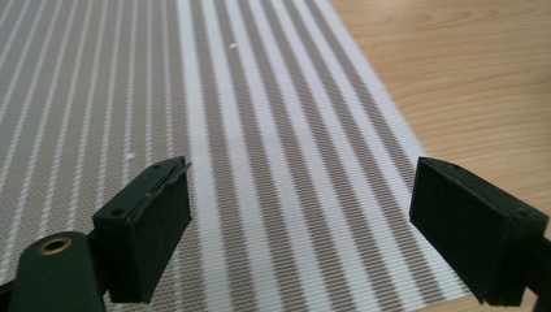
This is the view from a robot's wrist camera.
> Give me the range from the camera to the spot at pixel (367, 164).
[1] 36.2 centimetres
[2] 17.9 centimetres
2
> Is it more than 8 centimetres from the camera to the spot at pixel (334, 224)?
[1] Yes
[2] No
1
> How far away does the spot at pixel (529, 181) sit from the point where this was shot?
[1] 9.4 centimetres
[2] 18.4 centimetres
2
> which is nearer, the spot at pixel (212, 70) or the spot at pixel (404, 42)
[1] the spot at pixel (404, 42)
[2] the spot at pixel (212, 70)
2
